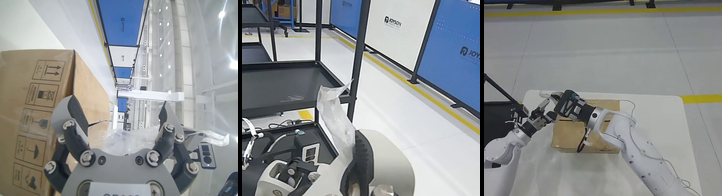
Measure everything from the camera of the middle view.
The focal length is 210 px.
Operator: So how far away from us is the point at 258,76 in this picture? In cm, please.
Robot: The camera is 78.5 cm from the point at 258,76.
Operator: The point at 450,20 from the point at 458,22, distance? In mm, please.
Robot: Roughly 98 mm in a straight line.
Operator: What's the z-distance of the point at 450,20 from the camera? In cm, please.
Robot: Roughly 232.4 cm from the viewpoint.
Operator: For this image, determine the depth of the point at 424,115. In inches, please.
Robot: I'd estimate 85.1 in.
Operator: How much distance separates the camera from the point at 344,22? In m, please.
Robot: Approximately 3.925 m.
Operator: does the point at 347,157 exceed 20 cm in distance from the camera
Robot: No.
